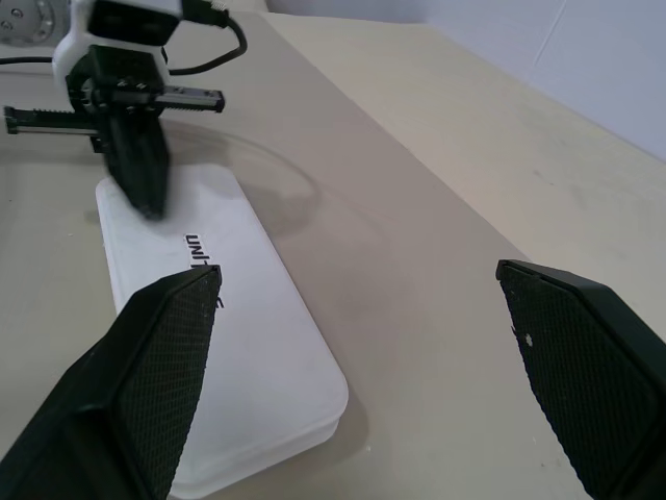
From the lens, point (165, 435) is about 6.8cm away.
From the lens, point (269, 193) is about 34.3cm away.
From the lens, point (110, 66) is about 24.4cm away.
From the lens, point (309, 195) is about 35.8cm away.
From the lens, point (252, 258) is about 26.6cm away.
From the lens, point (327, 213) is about 34.3cm away.
